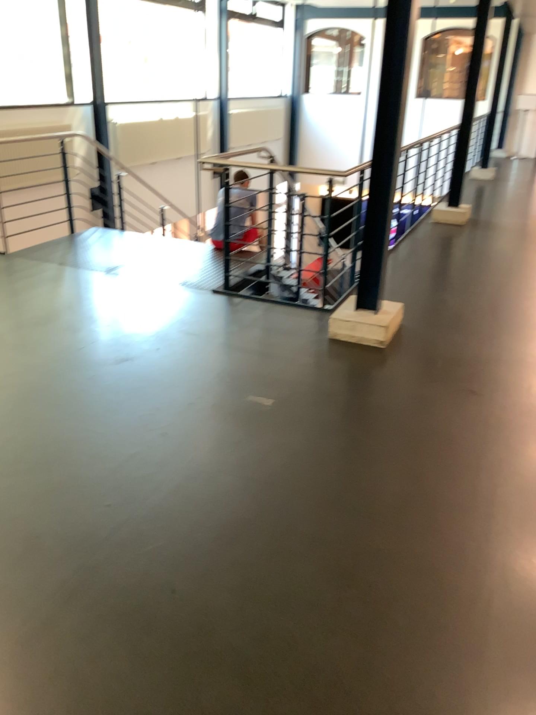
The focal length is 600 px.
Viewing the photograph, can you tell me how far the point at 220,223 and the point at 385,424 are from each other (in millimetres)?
2331

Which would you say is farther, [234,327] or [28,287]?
[28,287]

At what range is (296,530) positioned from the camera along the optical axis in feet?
7.32

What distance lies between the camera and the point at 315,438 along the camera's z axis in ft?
9.27

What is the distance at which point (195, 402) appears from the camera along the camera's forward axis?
3.11m

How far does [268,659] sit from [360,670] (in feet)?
0.87

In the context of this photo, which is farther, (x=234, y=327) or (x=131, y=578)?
(x=234, y=327)

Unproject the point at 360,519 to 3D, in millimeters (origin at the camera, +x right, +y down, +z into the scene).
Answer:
(359, 654, 2295)

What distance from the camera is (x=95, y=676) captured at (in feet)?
5.46

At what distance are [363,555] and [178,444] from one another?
1.02 meters

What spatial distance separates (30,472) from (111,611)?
2.87 feet

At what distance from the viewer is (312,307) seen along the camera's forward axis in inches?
174

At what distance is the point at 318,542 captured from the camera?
2.18m

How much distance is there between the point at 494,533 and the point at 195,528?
112 cm

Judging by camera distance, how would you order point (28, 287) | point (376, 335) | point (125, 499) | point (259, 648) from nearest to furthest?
1. point (259, 648)
2. point (125, 499)
3. point (376, 335)
4. point (28, 287)

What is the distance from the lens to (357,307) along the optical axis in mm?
4000

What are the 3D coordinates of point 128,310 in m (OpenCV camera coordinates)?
(-1.00, -0.29, 4.30)

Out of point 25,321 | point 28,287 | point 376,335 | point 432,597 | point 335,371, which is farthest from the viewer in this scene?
point 28,287

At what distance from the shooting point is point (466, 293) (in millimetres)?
4832

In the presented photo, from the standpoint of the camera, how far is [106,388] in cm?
321

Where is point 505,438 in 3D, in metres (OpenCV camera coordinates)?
(1.14, 0.43, 2.85)

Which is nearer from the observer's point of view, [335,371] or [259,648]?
[259,648]

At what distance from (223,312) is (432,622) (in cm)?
279
